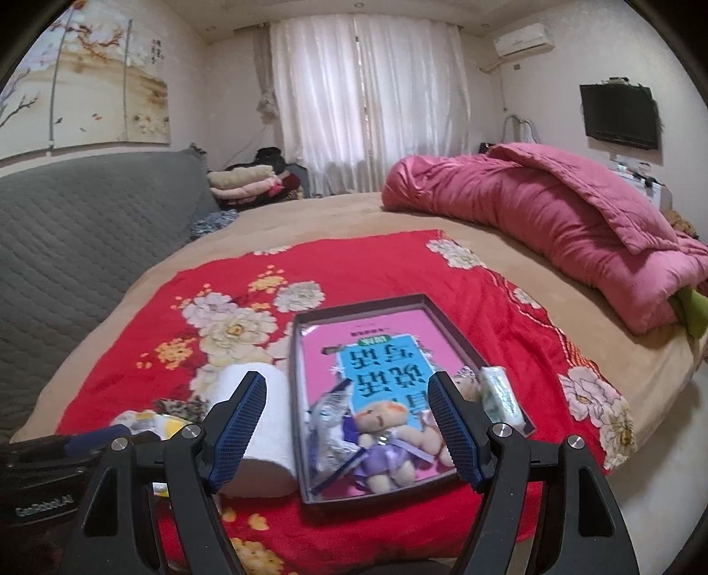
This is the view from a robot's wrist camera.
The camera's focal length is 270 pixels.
What's the camera depth reading for the surface at (266,224)? Roughly is fine. about 1236 millimeters
Kindly provide the distance between the surface at (241,133) and the surface at (252,97). Roughly is fine. about 445 millimeters
Check: the surface at (245,337) nearer than 300 millimeters to camera? (yes/no) no
Please estimate how far the surface at (502,146) lies from the surface at (198,254). Roughly is fine. about 1170 millimeters
What's the z-distance of the surface at (198,254) from the camera? Roughly is fine. about 942 millimeters
What's the additional depth of the surface at (241,133) compared with the surface at (272,387)? Roughly is fine. about 2086 millimeters
